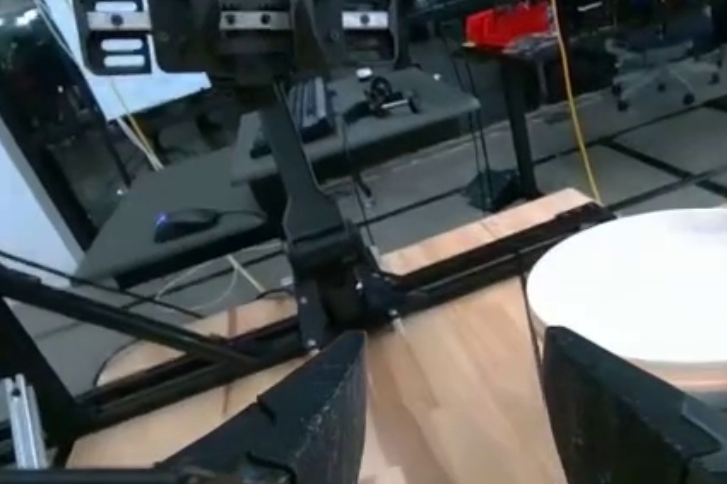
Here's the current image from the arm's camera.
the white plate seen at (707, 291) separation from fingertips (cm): 33
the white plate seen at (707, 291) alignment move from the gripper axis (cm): right 20; down 10
